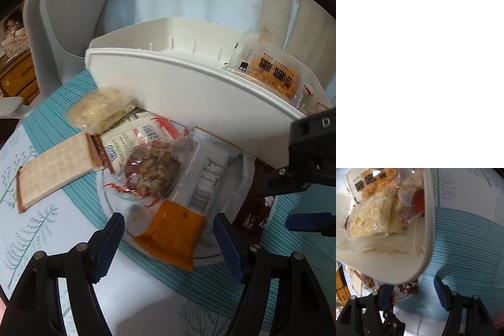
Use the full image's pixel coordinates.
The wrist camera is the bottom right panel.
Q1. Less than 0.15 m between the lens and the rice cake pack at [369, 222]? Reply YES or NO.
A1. YES

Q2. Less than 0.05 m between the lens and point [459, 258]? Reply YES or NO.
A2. NO

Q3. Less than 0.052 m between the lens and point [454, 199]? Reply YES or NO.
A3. NO

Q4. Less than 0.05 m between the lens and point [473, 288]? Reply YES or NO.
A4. NO

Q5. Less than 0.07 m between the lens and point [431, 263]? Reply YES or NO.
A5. NO

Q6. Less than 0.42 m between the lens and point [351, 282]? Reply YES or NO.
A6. YES

